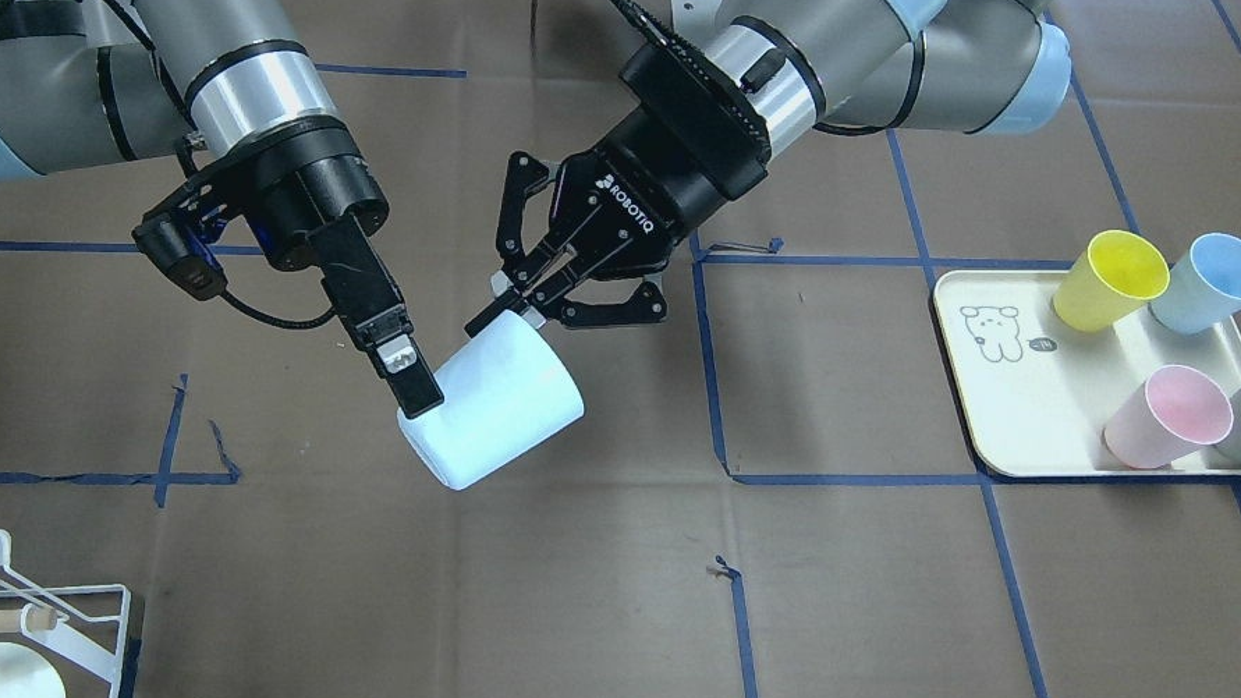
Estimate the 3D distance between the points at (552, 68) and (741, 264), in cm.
32.2
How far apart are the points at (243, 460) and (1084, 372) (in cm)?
79.7
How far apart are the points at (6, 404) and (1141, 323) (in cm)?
107.9
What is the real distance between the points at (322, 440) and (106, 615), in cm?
22.0
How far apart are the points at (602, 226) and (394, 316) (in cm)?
13.9
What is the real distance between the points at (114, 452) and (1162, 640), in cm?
90.7
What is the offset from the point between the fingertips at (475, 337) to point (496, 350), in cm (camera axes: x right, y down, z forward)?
1.3, 0.7, -2.8
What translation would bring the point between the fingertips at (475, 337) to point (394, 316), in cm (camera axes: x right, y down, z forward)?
-3.5, -1.0, -8.1
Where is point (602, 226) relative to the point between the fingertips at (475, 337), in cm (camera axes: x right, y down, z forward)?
7.2, -6.3, -0.9
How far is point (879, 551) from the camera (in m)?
0.838
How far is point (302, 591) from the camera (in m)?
0.800
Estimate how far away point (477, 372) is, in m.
0.522
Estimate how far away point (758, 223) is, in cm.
100.8
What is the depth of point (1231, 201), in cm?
104.9
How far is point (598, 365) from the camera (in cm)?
91.6
